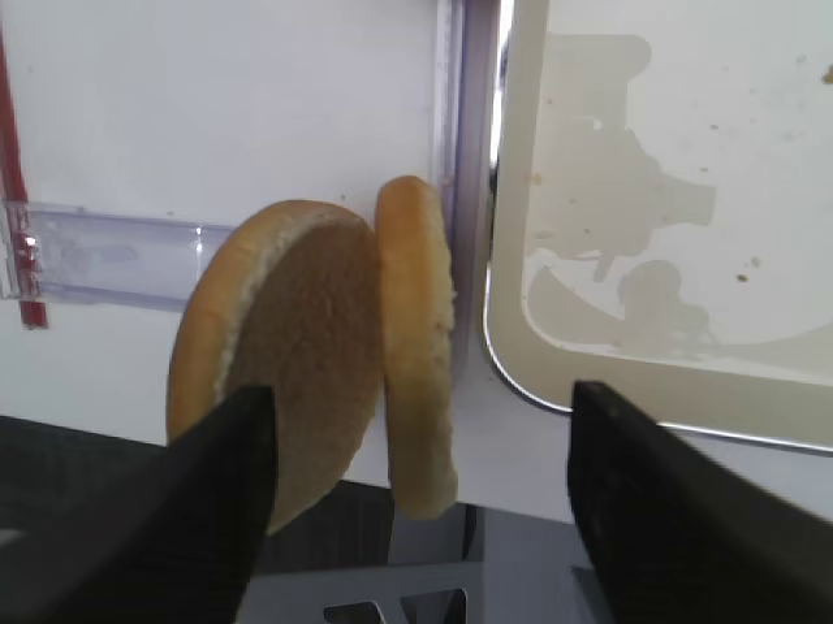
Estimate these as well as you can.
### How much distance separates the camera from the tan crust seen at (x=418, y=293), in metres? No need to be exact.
0.13 metres

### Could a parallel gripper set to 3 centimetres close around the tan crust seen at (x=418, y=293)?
yes

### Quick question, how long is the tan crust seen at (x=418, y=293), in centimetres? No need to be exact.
8 centimetres

